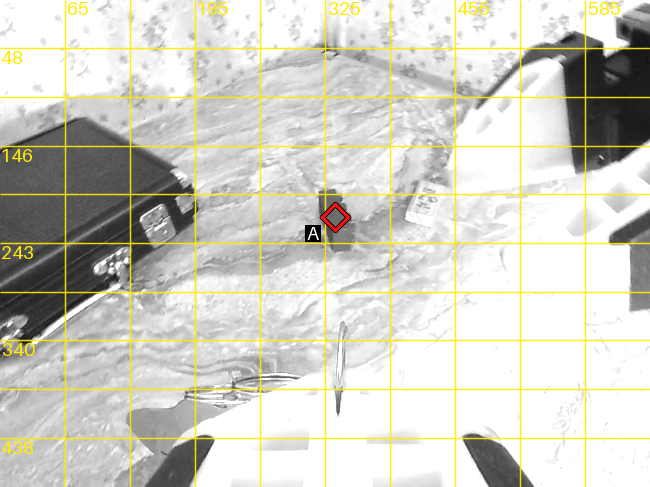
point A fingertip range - 31.2 centimetres
